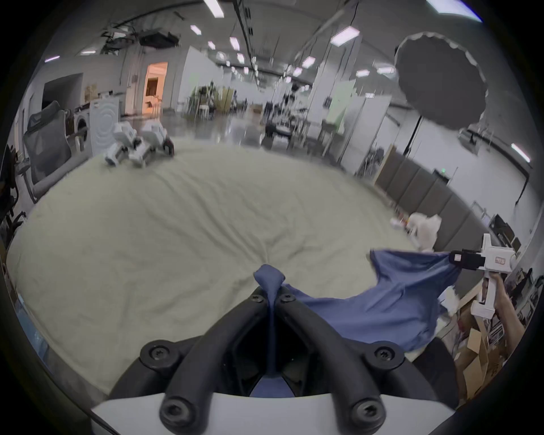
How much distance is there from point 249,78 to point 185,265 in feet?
24.457

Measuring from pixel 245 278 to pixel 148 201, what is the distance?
34.1 cm

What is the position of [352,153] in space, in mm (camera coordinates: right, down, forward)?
(1658, -1329, 2889)

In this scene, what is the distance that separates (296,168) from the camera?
0.860 meters

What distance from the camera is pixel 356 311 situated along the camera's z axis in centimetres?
25.3

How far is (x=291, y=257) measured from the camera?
0.359 metres

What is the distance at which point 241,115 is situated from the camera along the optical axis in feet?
19.076

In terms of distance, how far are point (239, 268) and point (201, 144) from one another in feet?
2.647

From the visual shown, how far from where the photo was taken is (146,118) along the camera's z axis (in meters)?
3.613

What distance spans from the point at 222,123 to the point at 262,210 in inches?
197.58

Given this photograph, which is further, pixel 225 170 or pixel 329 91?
pixel 329 91

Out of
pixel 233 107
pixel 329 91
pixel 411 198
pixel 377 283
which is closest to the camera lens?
pixel 377 283

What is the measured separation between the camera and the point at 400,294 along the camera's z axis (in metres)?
0.288

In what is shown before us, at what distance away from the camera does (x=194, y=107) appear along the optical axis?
4528 mm

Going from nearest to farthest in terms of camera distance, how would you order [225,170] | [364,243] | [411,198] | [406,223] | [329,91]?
[364,243]
[225,170]
[406,223]
[411,198]
[329,91]

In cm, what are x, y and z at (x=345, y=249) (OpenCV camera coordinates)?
(21.2, 9.1, 43.1)

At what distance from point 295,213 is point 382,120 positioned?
281.4 centimetres

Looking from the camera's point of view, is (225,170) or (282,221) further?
(225,170)

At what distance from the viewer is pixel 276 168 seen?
778 millimetres

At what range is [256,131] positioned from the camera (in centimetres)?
426.9

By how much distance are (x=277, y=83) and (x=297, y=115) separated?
3185 mm

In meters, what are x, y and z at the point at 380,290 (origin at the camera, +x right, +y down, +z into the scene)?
(0.264, 0.177, 0.308)

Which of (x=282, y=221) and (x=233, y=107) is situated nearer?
(x=282, y=221)
